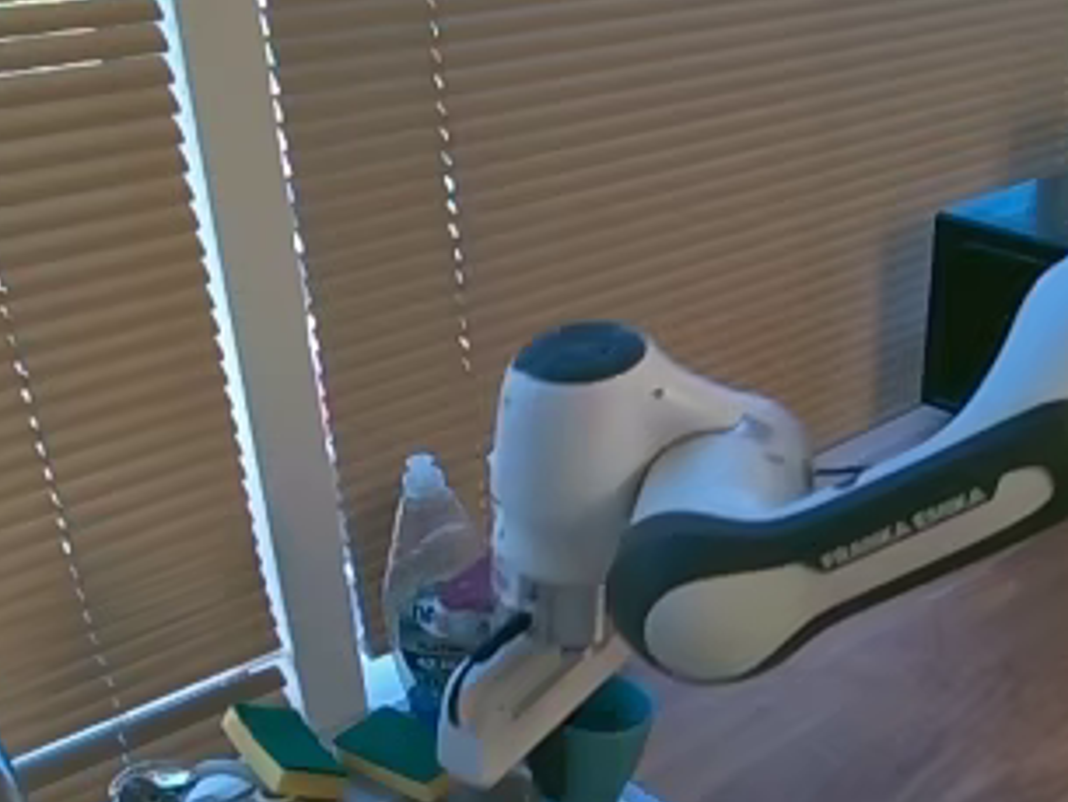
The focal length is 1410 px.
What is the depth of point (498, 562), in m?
0.817
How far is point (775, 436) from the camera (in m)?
0.769
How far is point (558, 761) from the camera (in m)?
0.935
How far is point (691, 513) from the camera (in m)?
0.704
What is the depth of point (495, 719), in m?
0.812
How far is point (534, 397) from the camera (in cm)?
73.5
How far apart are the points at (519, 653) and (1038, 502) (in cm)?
31.5
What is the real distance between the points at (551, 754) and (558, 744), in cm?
0.8
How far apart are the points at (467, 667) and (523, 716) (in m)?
0.065
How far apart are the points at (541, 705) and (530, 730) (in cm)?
1.7
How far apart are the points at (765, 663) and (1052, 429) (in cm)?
18.1
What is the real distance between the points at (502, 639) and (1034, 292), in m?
0.345
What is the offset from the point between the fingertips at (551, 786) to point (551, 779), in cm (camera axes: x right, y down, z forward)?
0.2, -0.8, -2.7
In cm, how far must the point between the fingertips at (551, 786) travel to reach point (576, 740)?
4.7
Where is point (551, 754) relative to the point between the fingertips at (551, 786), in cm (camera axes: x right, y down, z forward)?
0.4, -2.7, -5.1
